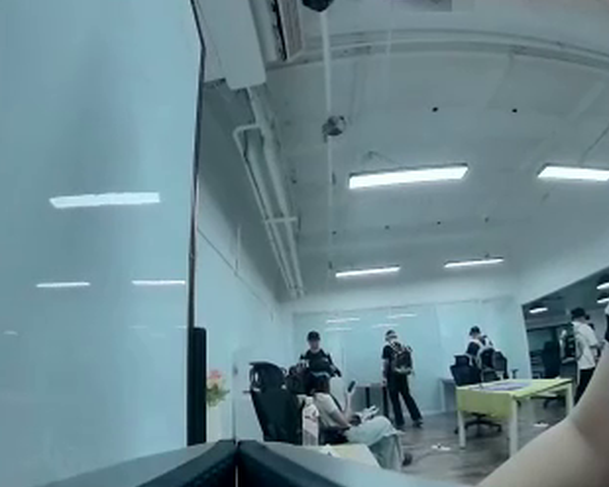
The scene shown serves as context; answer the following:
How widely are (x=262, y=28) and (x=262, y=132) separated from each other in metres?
0.77

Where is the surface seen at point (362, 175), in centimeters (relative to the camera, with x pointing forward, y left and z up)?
(297.5, -56.8, 66.0)

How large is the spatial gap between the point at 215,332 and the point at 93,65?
2200 millimetres

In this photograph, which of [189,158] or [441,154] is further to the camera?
[441,154]

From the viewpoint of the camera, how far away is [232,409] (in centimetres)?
225.7

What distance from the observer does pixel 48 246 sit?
5.09 inches

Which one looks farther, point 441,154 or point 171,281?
point 441,154

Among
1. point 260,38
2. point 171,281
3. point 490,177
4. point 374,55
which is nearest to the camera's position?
point 171,281

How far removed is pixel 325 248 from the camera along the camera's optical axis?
16.741 ft

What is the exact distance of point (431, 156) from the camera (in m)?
3.90

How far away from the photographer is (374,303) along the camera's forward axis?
4927 millimetres

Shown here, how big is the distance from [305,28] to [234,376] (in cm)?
294.6

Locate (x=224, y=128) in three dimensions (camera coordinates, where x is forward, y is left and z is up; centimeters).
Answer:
(281.3, 73.7, 114.7)

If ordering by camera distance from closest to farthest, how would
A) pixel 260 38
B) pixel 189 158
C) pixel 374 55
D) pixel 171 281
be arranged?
1. pixel 171 281
2. pixel 189 158
3. pixel 260 38
4. pixel 374 55

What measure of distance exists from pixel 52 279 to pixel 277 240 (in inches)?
140.95

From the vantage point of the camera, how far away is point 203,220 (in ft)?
7.36

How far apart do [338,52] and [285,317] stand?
3619 millimetres

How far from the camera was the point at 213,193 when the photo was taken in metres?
2.55

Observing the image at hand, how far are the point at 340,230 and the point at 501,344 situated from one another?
11.871 ft

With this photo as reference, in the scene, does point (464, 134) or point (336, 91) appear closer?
point (336, 91)

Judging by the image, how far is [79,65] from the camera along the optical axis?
0.17 m

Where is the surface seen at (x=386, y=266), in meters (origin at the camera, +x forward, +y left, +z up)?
(5.198, -1.406, -0.367)

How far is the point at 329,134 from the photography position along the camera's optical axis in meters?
2.34
